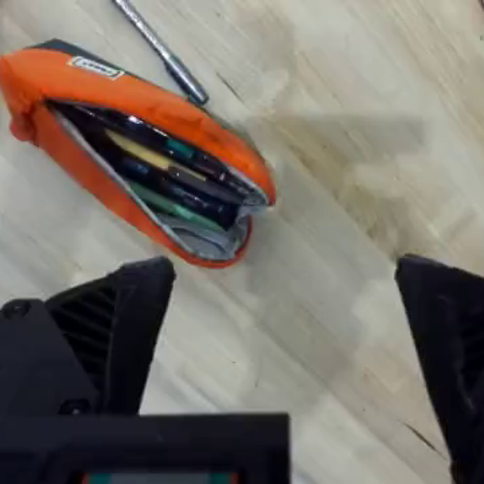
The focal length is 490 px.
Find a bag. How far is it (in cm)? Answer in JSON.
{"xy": [136, 148], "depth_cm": 39.4}
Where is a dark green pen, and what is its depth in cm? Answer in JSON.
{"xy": [175, 202], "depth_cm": 41.1}
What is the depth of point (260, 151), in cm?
43.9
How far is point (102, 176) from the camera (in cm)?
34.7
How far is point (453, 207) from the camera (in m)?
0.467
